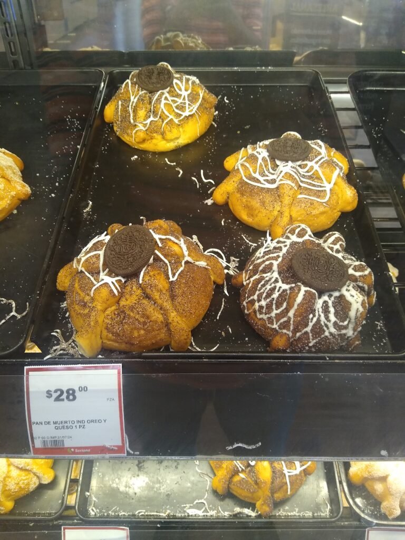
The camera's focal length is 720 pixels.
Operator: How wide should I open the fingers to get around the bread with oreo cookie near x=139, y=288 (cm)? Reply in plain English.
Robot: The width across the bread with oreo cookie near x=139, y=288 works out to 12.6 cm.
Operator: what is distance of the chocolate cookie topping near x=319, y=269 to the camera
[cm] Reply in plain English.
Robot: Measured from the camera, the chocolate cookie topping near x=319, y=269 is 54.7 cm away.
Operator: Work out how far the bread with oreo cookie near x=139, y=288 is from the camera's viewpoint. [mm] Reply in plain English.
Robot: The depth of the bread with oreo cookie near x=139, y=288 is 561 mm.
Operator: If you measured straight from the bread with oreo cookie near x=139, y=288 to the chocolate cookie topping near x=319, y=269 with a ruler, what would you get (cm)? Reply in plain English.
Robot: The bread with oreo cookie near x=139, y=288 and the chocolate cookie topping near x=319, y=269 sit about 13.9 cm from each other.
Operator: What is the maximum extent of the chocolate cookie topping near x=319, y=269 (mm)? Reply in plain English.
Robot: Taking its longest dimension, the chocolate cookie topping near x=319, y=269 measures about 45 mm.
